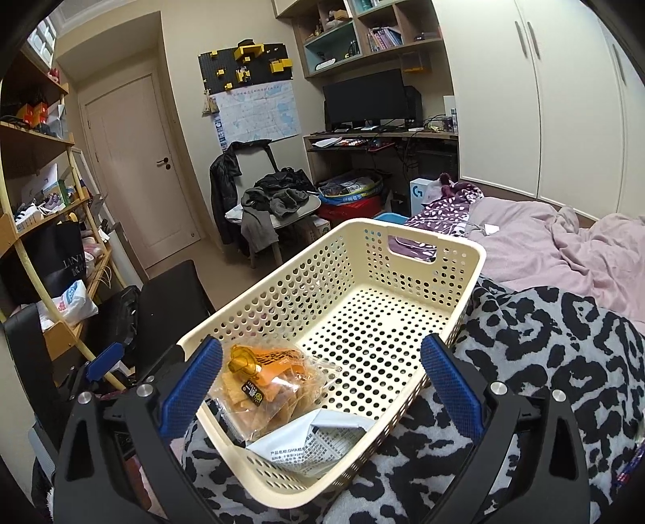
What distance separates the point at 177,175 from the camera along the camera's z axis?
85.77 inches

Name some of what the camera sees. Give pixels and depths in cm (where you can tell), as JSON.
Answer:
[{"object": "cream perforated basket", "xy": [306, 282], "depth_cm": 30.7}, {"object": "white packet", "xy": [306, 448], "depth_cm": 14.0}, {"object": "clear snack bag", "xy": [262, 387]}, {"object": "bed", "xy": [564, 250]}]

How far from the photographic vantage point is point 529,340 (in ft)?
0.546

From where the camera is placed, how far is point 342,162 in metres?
2.338

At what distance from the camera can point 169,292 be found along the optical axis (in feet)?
2.834

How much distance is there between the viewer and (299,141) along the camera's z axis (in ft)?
6.717

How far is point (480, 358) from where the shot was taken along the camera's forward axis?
0.173m

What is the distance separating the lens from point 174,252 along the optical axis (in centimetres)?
248.4

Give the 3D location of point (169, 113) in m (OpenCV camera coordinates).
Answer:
(-1.377, -1.389, 1.616)

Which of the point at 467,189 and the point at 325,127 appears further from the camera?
the point at 325,127

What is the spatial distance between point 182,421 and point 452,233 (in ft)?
3.129

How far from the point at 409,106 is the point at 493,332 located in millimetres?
1649

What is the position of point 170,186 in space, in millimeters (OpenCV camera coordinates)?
(-1599, -840, 2181)

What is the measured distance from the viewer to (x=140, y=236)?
2.169 meters

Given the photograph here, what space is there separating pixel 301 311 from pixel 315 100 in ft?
7.590

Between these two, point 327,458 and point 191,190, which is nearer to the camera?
point 327,458

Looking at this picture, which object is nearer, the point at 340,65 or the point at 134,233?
the point at 340,65

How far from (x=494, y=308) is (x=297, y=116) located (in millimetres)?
2258
